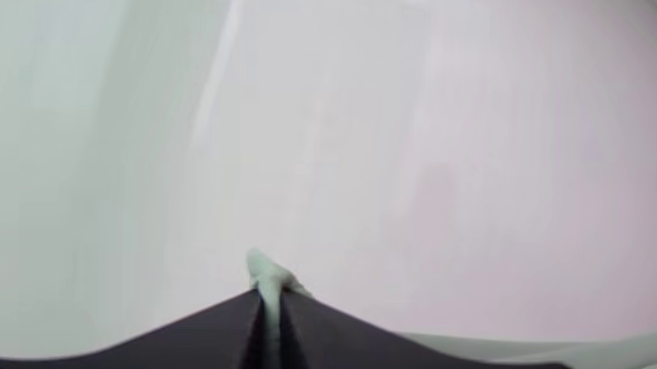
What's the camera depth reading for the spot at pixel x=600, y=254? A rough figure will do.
24 in

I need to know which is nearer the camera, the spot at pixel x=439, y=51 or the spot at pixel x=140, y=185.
the spot at pixel x=140, y=185

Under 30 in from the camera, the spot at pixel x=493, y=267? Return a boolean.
true

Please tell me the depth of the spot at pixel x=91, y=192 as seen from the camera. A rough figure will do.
17 in

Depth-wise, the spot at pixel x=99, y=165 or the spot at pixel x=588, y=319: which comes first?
the spot at pixel x=99, y=165

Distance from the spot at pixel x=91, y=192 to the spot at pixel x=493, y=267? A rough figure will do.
20 in

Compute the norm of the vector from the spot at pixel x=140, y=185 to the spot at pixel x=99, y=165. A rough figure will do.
2 in

